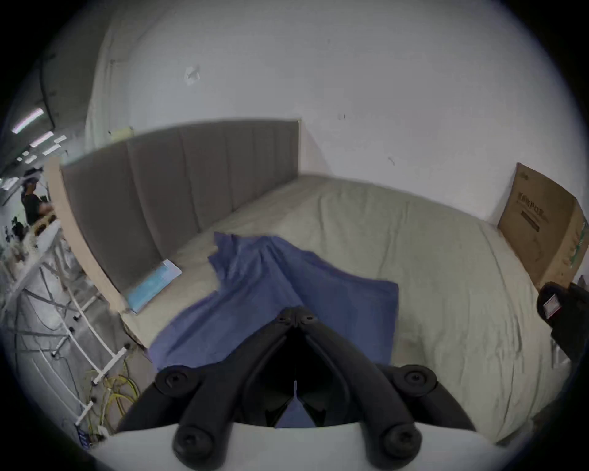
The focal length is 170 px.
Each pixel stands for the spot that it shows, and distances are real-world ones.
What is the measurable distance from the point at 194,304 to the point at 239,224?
0.324 meters

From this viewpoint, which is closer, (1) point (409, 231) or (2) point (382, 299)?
(2) point (382, 299)

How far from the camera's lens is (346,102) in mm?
791

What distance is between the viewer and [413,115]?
2.173 feet

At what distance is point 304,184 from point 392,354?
85.1 cm

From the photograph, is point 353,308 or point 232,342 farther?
point 353,308

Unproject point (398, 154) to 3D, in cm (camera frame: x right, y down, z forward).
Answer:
(60.1, -47.8, 82.7)

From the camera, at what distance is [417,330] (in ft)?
0.820

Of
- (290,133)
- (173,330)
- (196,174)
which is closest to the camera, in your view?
(173,330)

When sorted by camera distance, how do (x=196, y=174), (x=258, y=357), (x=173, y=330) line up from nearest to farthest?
(x=258, y=357) < (x=173, y=330) < (x=196, y=174)

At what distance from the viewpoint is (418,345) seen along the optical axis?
22.5 cm

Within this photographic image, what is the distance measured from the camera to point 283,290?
345 millimetres

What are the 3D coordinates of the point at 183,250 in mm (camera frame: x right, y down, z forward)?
(-324, 43, 445)

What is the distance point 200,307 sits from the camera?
287mm

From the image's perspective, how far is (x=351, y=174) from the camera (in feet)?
3.359

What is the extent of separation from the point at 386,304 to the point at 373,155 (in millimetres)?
904

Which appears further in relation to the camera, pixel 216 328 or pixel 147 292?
pixel 147 292

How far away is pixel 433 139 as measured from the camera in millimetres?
675

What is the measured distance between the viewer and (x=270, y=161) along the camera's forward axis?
770 millimetres

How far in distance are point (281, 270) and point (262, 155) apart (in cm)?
54.2

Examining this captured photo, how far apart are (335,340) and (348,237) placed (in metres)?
0.453

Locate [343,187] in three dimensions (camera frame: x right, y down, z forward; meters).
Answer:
(0.260, -0.260, 0.881)

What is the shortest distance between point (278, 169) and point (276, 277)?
653 mm
